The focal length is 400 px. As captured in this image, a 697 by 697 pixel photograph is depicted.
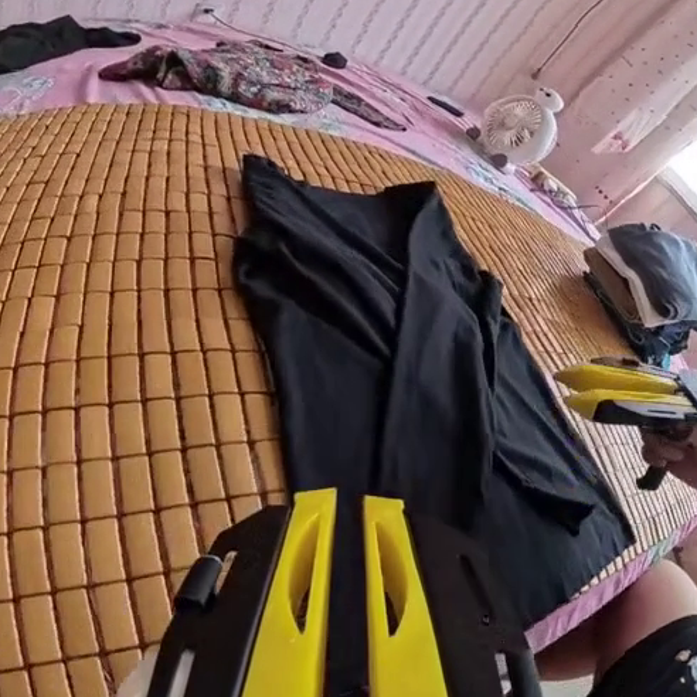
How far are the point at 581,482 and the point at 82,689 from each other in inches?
20.03

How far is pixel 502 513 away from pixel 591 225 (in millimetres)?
1456

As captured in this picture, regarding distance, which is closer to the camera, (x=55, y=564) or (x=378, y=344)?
(x=55, y=564)

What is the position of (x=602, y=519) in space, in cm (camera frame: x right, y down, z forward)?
(30.0, 17.6, 37.7)

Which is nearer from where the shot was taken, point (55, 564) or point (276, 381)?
point (55, 564)

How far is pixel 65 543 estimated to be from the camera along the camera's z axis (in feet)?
0.619

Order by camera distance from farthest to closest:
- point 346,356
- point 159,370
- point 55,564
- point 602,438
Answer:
point 602,438
point 346,356
point 159,370
point 55,564

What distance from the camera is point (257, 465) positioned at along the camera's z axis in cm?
27.2

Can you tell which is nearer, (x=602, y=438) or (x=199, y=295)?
(x=199, y=295)

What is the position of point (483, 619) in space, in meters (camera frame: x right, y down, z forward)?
(0.029, 0.054, 0.066)

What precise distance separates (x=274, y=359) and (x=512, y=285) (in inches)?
19.07

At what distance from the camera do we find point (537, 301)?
0.673 m

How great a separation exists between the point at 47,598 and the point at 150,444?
0.403 ft

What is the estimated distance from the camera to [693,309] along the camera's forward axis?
0.663 metres

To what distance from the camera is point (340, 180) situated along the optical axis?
2.063ft

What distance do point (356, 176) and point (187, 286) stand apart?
1.346 ft

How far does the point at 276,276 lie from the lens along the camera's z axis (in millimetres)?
399

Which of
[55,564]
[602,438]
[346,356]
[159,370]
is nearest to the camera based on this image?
[55,564]

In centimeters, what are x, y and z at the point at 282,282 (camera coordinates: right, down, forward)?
(-6.3, -6.6, 39.6)

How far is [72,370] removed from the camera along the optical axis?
0.864 ft

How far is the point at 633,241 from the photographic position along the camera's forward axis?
742mm

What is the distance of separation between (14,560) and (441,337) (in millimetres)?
417

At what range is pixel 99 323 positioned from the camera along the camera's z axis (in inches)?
11.75
